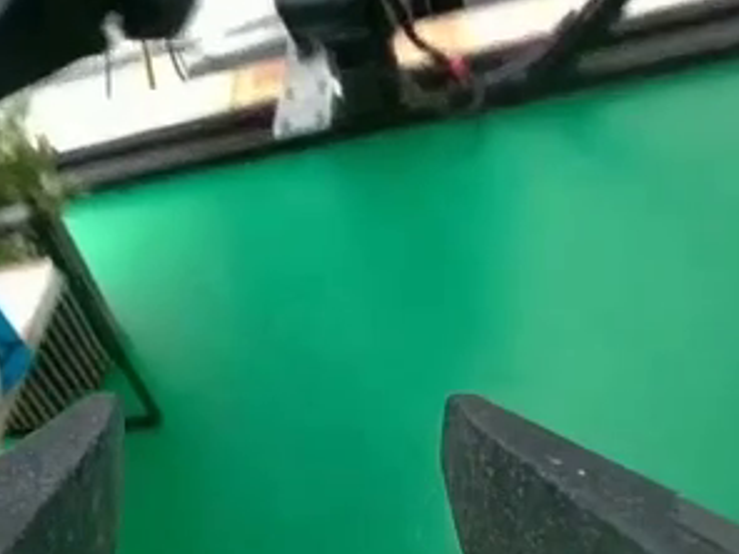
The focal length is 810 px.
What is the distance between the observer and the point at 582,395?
46.4 cm

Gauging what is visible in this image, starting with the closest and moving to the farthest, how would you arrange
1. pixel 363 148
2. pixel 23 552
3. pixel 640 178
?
pixel 23 552
pixel 640 178
pixel 363 148

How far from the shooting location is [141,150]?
2.442 ft

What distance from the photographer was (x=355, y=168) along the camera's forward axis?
0.66 meters

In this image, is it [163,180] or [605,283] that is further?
[163,180]

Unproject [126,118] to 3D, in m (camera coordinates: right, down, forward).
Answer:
(-0.248, -0.162, 0.797)

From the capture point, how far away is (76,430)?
0.09 metres

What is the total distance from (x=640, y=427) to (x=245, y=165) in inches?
15.50

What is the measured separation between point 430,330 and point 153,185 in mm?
321

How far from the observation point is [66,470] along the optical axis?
7.6cm

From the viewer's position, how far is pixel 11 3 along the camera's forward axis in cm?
28.1

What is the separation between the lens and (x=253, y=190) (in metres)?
0.67

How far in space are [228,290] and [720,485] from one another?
327 millimetres

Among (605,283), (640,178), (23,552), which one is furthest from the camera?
(640,178)

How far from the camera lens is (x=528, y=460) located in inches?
3.47

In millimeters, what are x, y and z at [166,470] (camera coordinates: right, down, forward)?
(-124, 118, 478)

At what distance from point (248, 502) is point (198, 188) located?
327 millimetres

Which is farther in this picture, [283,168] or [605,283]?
[283,168]

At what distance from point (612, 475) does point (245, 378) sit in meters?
0.45

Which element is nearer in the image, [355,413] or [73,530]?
[73,530]

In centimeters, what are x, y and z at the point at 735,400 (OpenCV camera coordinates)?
(17.9, 6.2, 44.5)

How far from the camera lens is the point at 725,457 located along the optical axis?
423mm
